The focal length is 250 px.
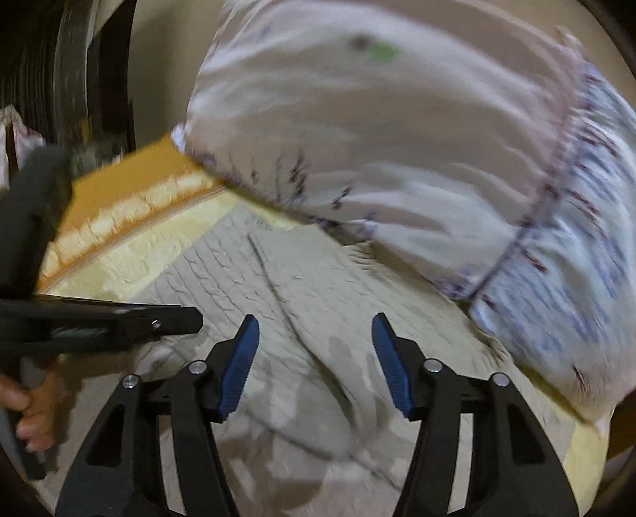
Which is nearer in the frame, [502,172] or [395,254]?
[502,172]

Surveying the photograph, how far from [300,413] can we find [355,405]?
0.147ft

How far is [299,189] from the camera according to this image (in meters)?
0.266

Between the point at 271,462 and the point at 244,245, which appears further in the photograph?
the point at 244,245

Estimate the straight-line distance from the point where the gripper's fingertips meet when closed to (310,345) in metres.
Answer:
0.075

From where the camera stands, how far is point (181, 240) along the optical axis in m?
0.266

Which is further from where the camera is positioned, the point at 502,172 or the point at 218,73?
the point at 218,73

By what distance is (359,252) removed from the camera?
255mm

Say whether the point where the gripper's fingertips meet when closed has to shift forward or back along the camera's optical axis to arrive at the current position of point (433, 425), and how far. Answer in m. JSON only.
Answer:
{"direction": "back", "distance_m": 0.081}

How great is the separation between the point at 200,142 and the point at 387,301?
34.3cm

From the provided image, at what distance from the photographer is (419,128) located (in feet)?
0.557

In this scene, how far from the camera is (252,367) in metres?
0.183

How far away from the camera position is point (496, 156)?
0.505 ft

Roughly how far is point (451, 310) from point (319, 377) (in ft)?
0.519

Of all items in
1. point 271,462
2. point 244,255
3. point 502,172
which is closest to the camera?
point 271,462

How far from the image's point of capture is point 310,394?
0.575ft

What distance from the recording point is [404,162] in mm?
199

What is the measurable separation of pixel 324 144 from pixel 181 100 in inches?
27.52

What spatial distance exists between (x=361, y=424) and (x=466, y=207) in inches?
8.18

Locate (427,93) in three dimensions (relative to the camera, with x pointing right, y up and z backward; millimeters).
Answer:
(85, 131, -143)

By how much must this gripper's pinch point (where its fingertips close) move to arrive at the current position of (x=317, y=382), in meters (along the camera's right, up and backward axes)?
(-0.001, -0.061, -0.053)

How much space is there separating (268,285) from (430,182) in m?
0.180

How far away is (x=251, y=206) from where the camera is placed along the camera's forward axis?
31.6 cm

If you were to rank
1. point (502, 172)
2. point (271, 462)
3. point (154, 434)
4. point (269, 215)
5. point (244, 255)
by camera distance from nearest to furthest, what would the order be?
point (154, 434) → point (271, 462) → point (502, 172) → point (244, 255) → point (269, 215)

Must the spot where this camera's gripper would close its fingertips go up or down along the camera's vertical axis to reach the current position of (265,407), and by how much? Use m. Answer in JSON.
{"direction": "down", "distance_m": 0.076}

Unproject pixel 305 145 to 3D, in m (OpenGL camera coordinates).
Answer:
(-0.012, 0.115, -0.223)

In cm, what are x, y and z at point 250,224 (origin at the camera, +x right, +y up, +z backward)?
(-8.1, 4.5, -28.6)
